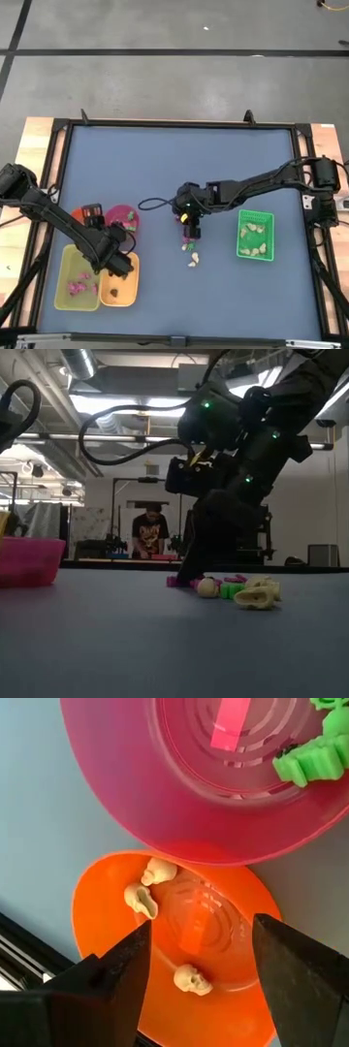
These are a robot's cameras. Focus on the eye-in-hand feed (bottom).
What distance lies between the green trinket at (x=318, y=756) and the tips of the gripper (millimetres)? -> 69
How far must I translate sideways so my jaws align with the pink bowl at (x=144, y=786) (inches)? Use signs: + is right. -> -0.8
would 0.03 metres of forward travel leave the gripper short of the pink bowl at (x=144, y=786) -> yes
